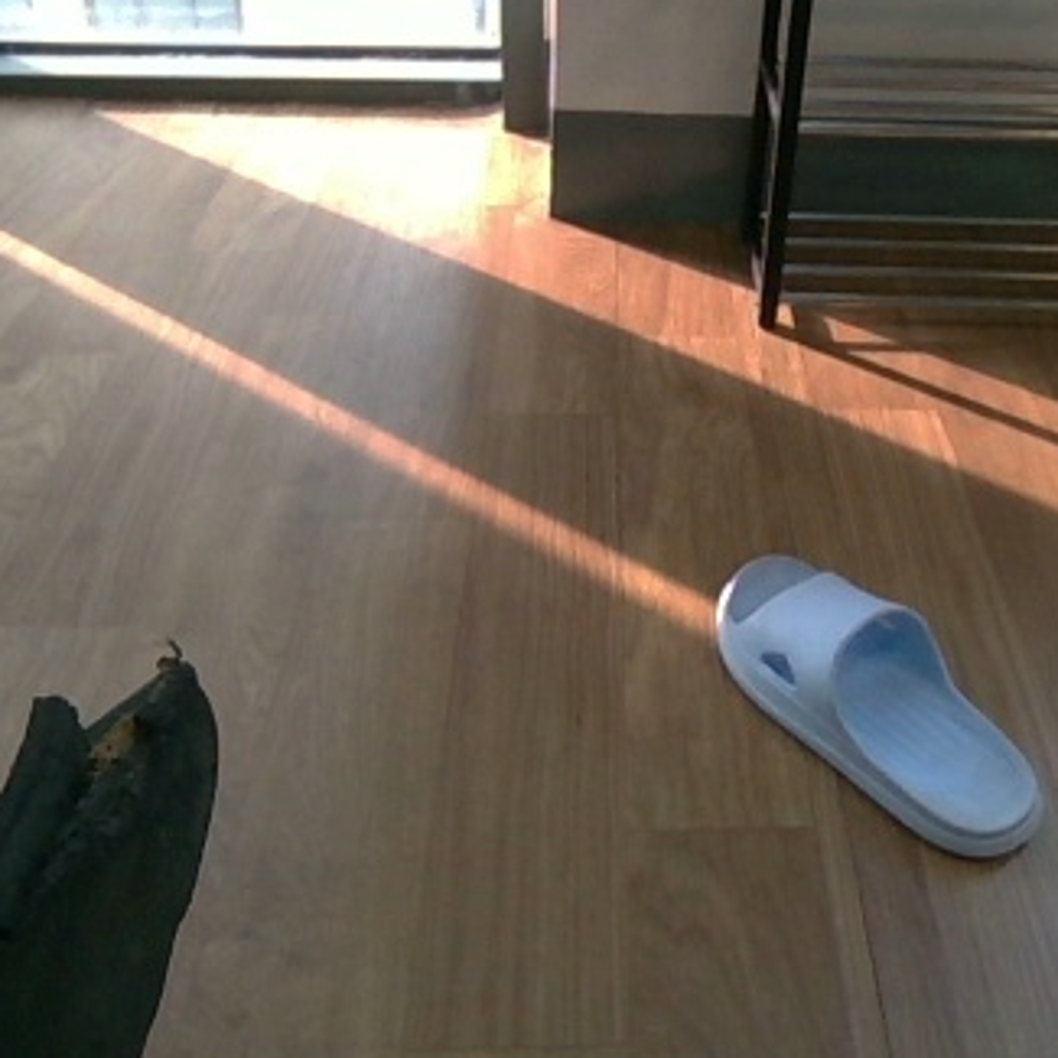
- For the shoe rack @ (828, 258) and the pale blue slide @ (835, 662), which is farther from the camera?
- The shoe rack.
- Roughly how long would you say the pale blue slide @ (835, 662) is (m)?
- 0.22 m.
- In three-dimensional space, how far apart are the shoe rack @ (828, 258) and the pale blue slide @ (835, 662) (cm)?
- 62 cm.
